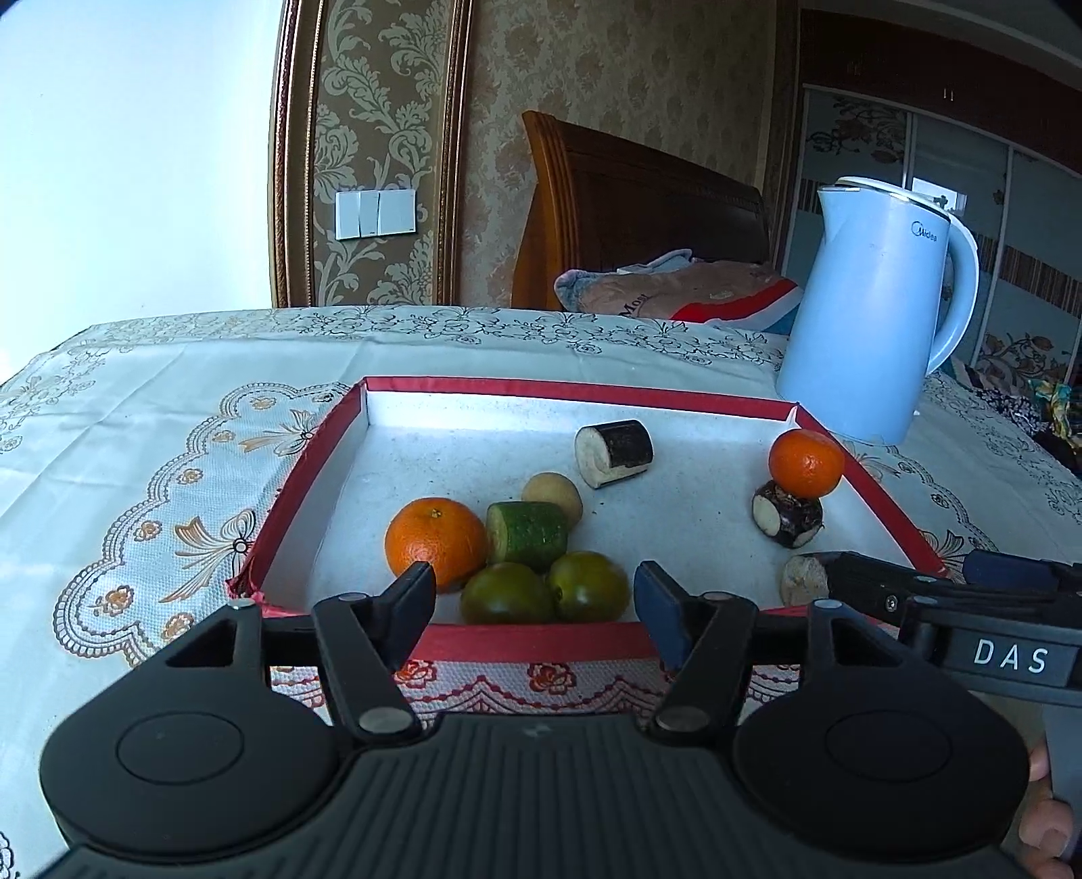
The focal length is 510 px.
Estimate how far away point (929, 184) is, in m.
2.29
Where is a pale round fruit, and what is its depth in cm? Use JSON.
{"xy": [558, 489], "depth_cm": 24.8}
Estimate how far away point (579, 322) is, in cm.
59.5
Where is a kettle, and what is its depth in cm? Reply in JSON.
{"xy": [865, 343], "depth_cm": 36.9}
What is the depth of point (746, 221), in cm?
212.9
